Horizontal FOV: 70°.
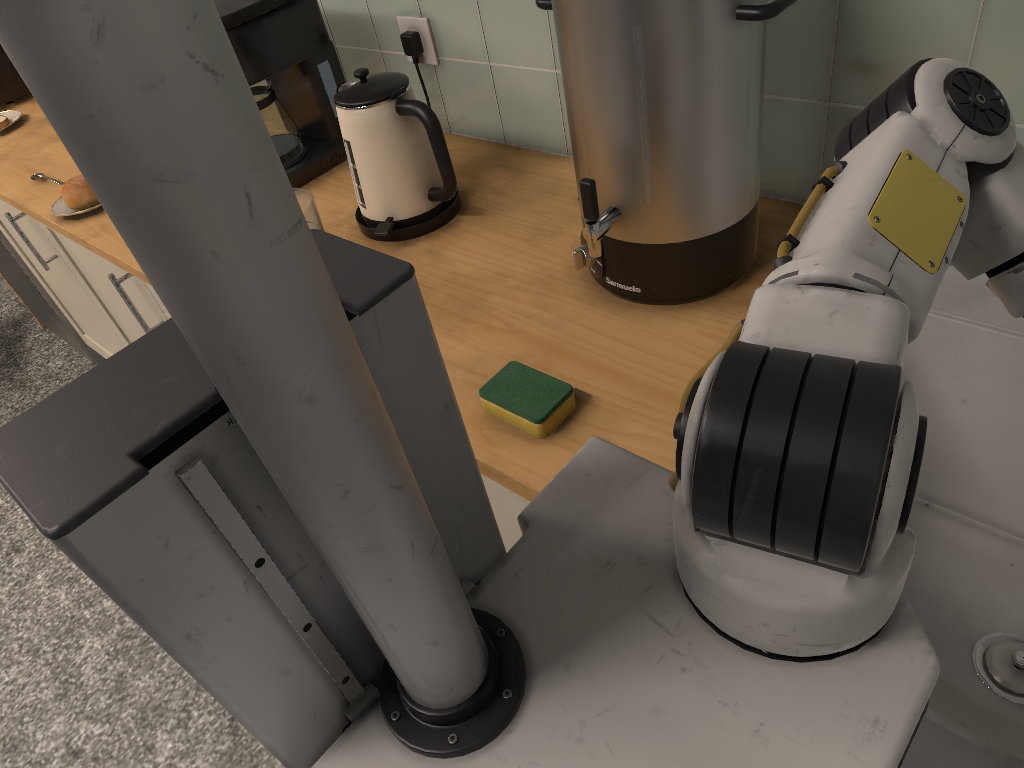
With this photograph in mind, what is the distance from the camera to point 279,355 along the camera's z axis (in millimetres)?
234

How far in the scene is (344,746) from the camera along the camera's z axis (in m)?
0.419

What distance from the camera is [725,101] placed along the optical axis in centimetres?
76.2

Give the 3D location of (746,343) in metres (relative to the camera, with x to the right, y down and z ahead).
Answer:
(0.123, -0.021, 0.381)

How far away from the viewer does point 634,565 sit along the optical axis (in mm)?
470

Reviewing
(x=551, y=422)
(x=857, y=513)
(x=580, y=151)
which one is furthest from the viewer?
(x=580, y=151)

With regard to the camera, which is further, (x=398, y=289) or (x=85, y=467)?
(x=398, y=289)

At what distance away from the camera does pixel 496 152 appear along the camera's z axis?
4.460 feet

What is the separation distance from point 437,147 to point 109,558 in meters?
0.889

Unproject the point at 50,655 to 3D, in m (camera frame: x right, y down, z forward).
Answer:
(-1.151, 0.677, 1.814)

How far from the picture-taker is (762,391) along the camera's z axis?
34.8cm

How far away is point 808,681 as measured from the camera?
39.8cm

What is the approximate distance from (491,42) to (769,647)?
1.132 m

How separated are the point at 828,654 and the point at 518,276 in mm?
728

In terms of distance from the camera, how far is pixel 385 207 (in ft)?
3.790

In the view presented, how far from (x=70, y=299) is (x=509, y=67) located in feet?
5.613

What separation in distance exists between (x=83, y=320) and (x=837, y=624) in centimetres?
252.0

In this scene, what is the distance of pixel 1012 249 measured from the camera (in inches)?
18.91

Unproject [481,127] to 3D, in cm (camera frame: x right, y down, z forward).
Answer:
(-5.9, -49.3, 139.6)

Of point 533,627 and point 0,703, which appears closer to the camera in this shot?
point 533,627

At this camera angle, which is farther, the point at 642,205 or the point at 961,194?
the point at 642,205

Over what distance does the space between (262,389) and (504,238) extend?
0.919 meters

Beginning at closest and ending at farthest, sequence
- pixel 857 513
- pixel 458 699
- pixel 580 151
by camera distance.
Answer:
pixel 857 513 < pixel 458 699 < pixel 580 151
